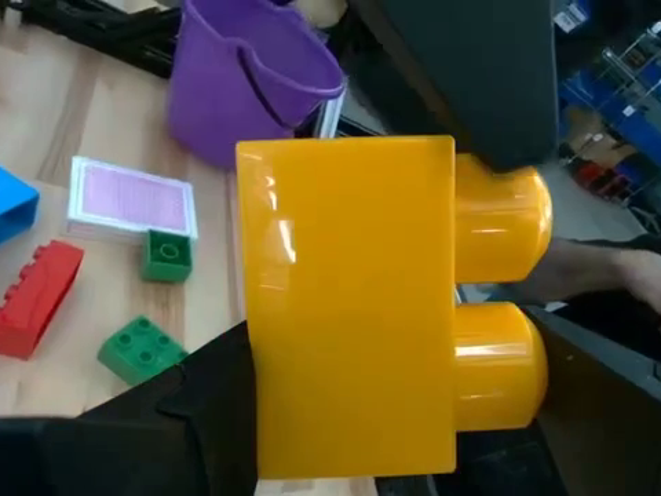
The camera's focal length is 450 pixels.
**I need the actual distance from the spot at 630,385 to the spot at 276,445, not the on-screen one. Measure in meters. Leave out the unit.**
0.064

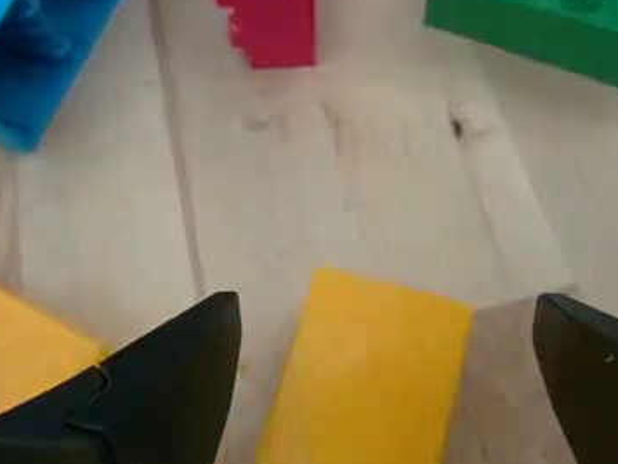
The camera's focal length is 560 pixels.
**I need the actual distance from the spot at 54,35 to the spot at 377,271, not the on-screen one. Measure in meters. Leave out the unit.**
0.112

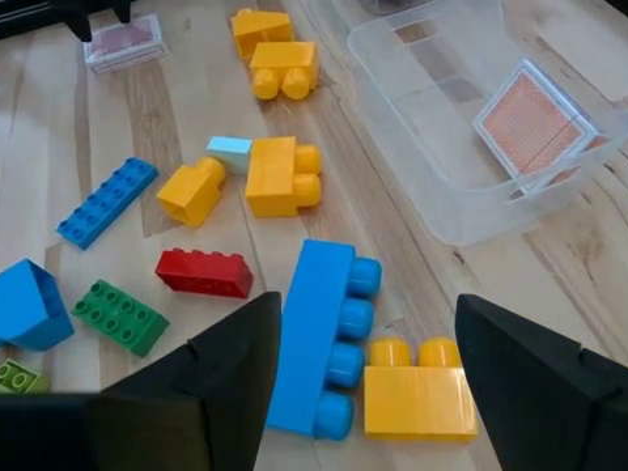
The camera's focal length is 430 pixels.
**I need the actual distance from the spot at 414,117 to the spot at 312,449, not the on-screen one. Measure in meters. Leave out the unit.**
0.300

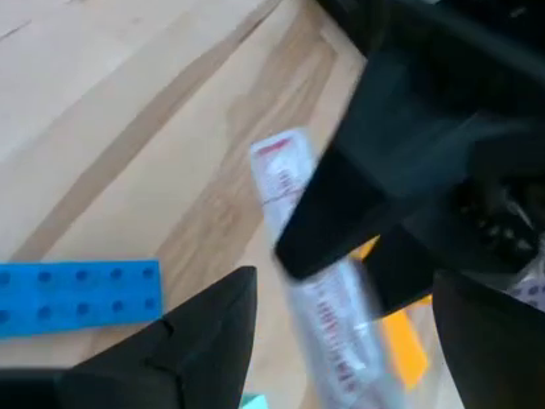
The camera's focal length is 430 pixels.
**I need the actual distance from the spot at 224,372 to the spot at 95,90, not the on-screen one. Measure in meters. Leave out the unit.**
0.227

